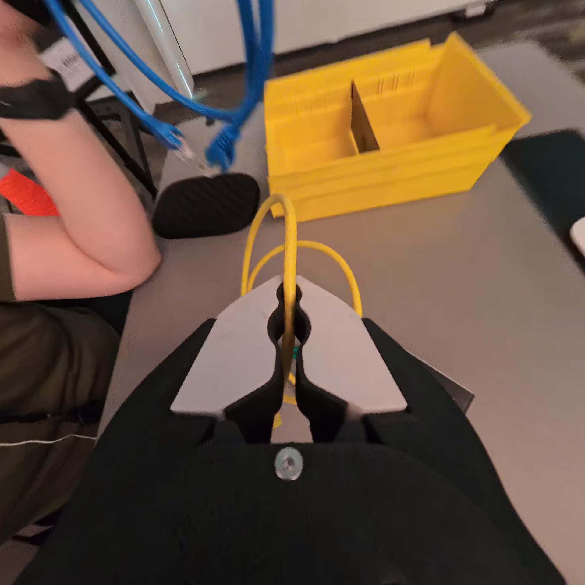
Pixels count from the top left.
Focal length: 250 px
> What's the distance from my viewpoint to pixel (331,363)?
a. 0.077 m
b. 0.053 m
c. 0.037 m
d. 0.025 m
a
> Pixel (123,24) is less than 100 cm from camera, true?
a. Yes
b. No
b
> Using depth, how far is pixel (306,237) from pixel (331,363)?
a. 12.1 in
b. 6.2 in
a
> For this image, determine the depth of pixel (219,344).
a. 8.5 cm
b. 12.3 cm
a
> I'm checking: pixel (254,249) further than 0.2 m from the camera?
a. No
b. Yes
b
